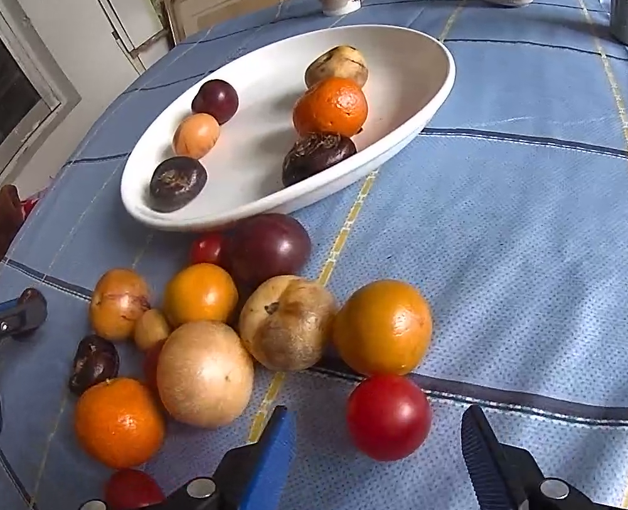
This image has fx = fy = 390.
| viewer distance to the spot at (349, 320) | 13.8 centimeters. |
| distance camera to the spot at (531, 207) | 17.6 centimeters. |
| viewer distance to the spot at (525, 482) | 6.4 centimeters. |
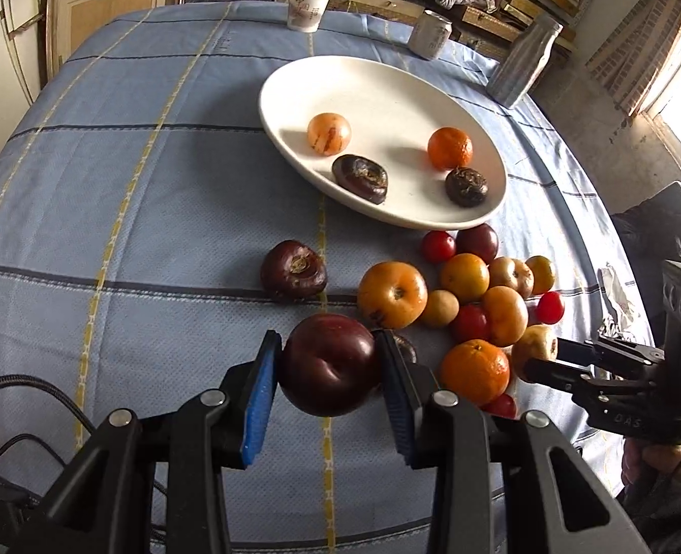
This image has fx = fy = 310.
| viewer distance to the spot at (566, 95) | 117.2 centimeters. |
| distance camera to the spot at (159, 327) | 17.1 centimeters. |
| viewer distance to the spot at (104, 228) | 18.3 centimeters. |
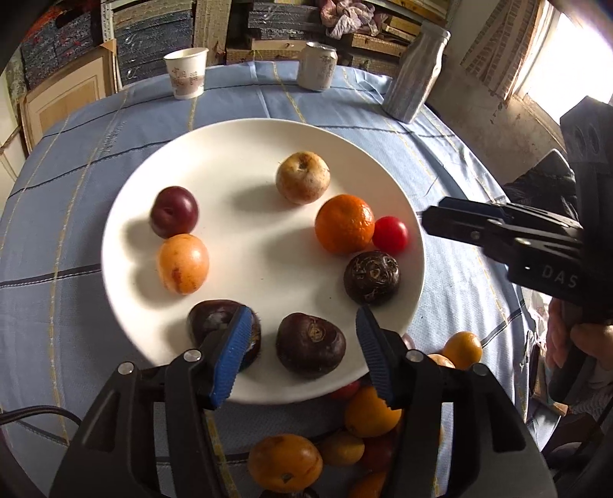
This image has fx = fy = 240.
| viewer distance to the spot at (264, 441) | 10.3 centimeters. |
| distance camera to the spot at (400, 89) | 31.9 centimeters. |
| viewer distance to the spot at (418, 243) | 17.6 centimeters. |
